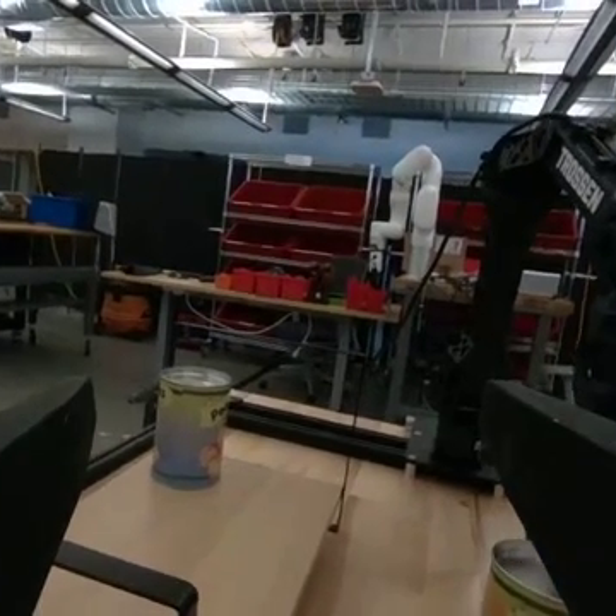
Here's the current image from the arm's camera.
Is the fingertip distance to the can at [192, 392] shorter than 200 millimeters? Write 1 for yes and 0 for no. 0
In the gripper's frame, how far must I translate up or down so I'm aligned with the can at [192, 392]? 179 millimeters down
